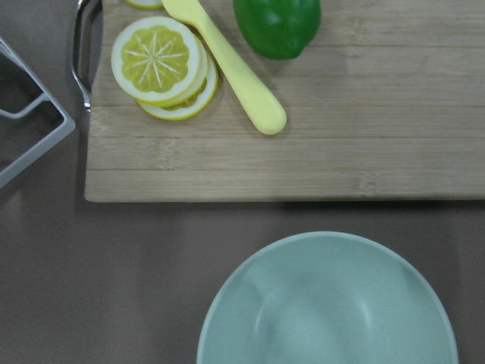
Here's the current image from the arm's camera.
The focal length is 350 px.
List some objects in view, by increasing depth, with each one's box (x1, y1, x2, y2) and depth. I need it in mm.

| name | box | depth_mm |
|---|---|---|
| lemon slice | [111, 16, 205, 105] | 230 |
| lemon slice | [158, 41, 208, 108] | 233 |
| lemon slice | [138, 58, 217, 121] | 235 |
| light green bowl | [197, 232, 458, 364] | 237 |
| wooden cutting board | [86, 0, 485, 202] | 246 |

